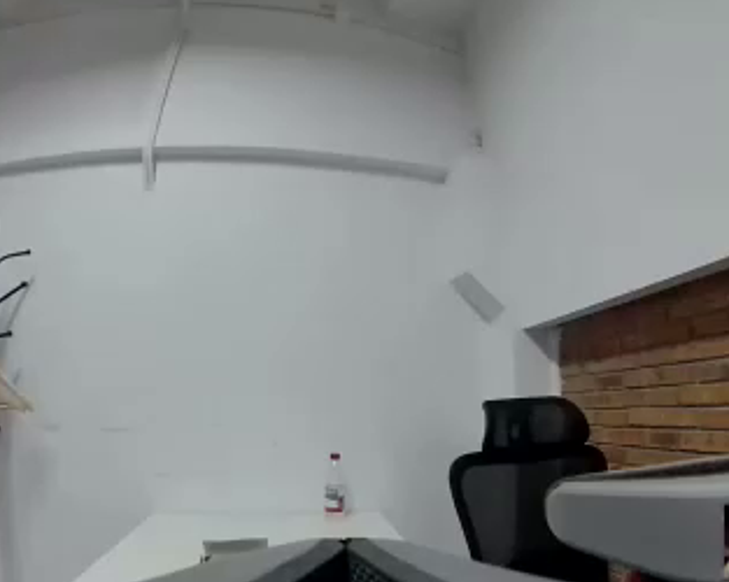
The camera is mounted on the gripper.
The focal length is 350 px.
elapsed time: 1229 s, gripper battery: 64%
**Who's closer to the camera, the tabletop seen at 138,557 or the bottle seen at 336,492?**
the tabletop

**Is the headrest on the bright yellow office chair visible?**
The headrest is visible, but the office chair is black, not bright yellow.

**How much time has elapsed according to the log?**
The log gives an elapsed time of 1229 s.

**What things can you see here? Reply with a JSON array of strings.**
["bottle", "office chair", "white table", "brick wall", "white wall", "black hooks"]

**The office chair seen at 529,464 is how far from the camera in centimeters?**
88.0 centimeters

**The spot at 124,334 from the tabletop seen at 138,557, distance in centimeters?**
81.3 centimeters

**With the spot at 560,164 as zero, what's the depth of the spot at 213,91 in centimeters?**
32.1 centimeters

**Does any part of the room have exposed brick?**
Yes, there is exposed brick on the right side.

